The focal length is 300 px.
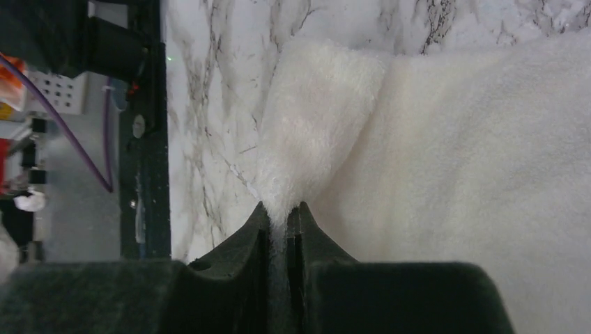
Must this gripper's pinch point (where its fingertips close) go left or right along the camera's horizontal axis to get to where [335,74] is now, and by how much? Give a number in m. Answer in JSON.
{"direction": "right", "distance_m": 0.026}

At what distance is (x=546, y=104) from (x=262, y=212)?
13.8 cm

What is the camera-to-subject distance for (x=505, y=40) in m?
0.157

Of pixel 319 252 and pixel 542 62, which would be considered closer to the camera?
pixel 319 252

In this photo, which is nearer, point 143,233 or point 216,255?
point 216,255

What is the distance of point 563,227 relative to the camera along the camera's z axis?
0.442 feet

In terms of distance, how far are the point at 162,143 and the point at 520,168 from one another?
348 millimetres

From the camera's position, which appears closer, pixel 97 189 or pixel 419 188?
pixel 419 188

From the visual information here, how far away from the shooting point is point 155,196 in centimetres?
36.3

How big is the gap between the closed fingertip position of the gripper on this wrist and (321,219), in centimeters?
3.7

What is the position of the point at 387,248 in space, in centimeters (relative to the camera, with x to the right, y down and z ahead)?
(5.1, 4.5, 17.1)

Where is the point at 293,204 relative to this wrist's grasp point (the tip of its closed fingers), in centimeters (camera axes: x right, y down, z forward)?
(0.5, -0.3, -2.2)

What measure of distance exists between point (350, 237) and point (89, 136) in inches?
20.10

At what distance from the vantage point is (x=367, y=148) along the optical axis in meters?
0.176

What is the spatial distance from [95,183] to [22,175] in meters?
0.345

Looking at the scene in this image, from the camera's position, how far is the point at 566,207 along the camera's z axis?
0.441 feet

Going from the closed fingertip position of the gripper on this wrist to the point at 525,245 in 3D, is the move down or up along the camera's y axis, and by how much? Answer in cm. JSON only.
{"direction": "down", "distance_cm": 1.8}

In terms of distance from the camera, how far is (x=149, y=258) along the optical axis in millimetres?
364

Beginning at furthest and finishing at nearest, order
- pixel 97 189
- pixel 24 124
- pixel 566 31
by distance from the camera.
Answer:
pixel 24 124 > pixel 97 189 > pixel 566 31

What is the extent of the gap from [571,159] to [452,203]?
5.3cm

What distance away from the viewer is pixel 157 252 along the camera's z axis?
0.353m

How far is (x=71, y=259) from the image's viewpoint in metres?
0.523

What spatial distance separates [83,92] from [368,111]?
1.863 ft

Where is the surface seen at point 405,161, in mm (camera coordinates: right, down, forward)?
(61, -4, 171)

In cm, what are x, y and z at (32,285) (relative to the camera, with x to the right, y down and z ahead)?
(-2.8, 1.2, 3.2)

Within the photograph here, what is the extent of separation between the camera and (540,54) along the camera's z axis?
0.472 ft

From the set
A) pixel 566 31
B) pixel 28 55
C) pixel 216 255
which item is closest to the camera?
pixel 216 255
